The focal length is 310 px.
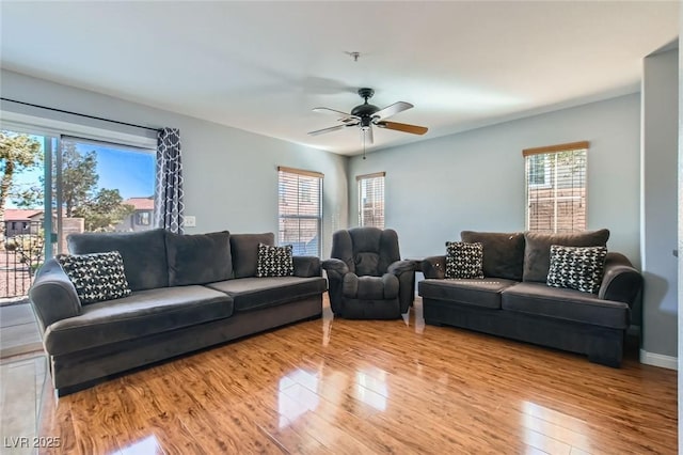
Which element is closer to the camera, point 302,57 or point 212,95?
point 302,57

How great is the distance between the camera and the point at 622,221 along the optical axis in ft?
10.8

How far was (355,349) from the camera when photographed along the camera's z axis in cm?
280

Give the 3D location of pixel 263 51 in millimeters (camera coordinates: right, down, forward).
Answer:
(-605, -1353, 2400)

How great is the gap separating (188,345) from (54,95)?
2.67 meters

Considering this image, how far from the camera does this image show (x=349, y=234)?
14.5 feet

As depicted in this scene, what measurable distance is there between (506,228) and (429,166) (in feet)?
4.77

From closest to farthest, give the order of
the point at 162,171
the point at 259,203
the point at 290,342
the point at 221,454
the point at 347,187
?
1. the point at 221,454
2. the point at 290,342
3. the point at 162,171
4. the point at 259,203
5. the point at 347,187

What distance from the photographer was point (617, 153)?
3299mm

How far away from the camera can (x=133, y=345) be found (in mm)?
2334

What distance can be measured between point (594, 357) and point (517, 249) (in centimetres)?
134

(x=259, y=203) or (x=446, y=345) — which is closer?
(x=446, y=345)

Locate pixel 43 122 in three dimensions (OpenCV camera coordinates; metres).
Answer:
(-2.78, -0.98, 2.91)

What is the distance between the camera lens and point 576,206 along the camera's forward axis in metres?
3.57

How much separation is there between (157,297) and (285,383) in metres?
1.37

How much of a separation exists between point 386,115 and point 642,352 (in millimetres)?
2925

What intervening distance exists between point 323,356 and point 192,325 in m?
1.14

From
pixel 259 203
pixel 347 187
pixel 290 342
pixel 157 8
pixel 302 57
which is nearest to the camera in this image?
pixel 157 8

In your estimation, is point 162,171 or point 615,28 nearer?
point 615,28

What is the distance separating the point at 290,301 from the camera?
3.41m

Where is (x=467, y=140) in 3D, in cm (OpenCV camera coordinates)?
(180, -124, 442)

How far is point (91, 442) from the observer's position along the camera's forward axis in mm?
1596

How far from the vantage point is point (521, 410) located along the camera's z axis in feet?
6.12
